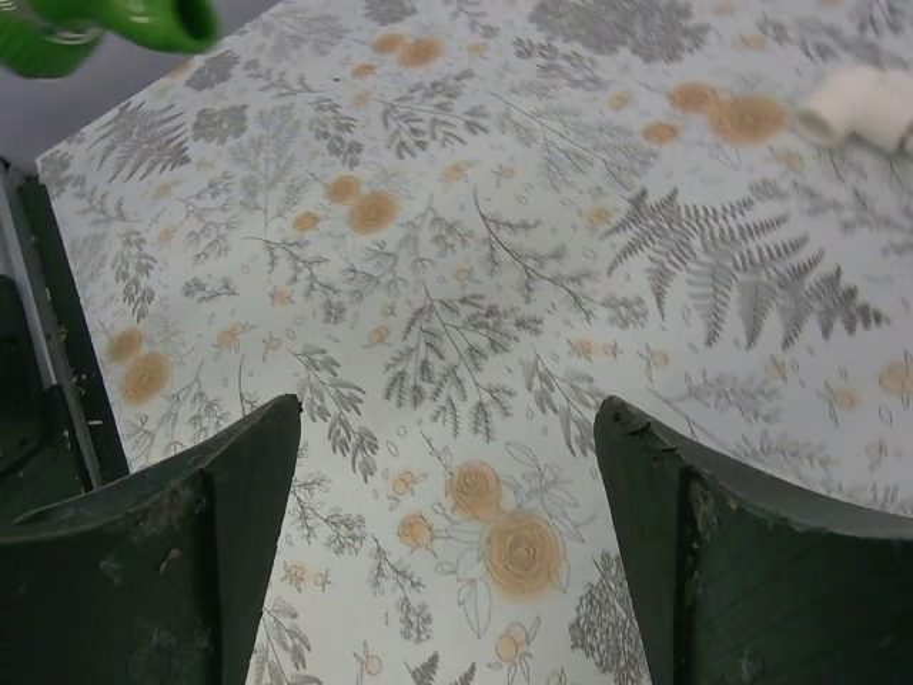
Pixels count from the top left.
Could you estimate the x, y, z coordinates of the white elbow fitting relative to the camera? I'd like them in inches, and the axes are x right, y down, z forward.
9.1, -5.4, 12.3
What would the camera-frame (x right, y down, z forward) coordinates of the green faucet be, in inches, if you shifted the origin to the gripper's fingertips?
-5.2, -4.7, 1.4
